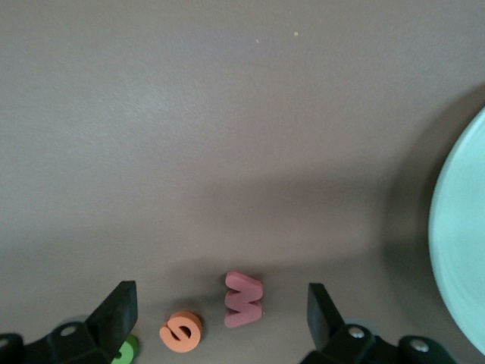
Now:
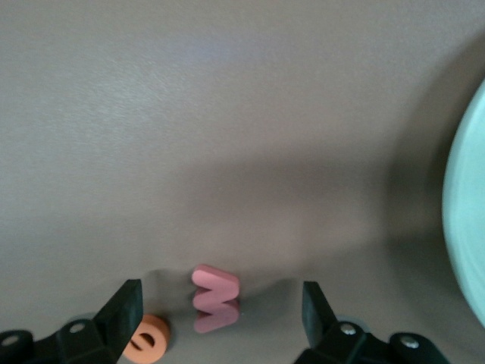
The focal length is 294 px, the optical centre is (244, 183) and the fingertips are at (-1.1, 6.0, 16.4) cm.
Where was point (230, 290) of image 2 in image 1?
[255, 292]
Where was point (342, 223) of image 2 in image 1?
[348, 234]
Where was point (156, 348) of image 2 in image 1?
[192, 339]
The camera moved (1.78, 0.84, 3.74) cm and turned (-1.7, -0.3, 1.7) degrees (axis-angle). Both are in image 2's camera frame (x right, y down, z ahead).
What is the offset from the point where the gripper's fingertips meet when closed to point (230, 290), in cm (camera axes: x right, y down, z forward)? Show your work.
Match in image 1: (255, 292)
Lens distortion: small
Corrected for the turn = (255, 292) rotated by (1.7, 0.3, -1.7) degrees = (259, 282)
Parallax in x = 259 - 230 = 29 px
Pixels from centre = 259 - 244 = 15 px
Depth = (focal length * move right - pixels from centre * move ahead) / parallax = (294 * 1.78 - 15 * 3.74) / 29 = (523.32 - 56.1) / 29 = 467.22 / 29 = 16.1 cm
Right of the camera = (x - centre x) * depth / focal length = (230 - 244) * 16.1 / 294 = -0.8 cm
Down from the camera = (y - centre y) * depth / focal length = (290 - 183) * 16.1 / 294 = 5.9 cm
From the fingertips = (right, down, depth) - fingertips = (-0.8, 5.9, 16.1) - (-1.1, 6.0, 16.4) = (0.3, -0.1, -0.3) cm
Between the fingers? yes
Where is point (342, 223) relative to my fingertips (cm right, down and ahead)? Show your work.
Match in image 1: (348, 234)
Lens distortion: small
Corrected for the turn = (348, 234) rotated by (1.7, 0.3, -1.7) degrees = (351, 222)
Parallax in x = 351 - 342 = 9 px, too small to triangulate
Estimated depth: about 15.3 cm
Right of the camera = (x - centre x) * depth / focal length = (342 - 244) * 15.3 / 294 = 5.1 cm
Down from the camera = (y - centre y) * depth / focal length = (223 - 183) * 15.3 / 294 = 2.1 cm
From the fingertips = (right, down, depth) - fingertips = (5.1, 2.1, 15.3) - (-1.1, 6.0, 16.4) = (6.2, -3.9, -1.1) cm
Between the fingers? no
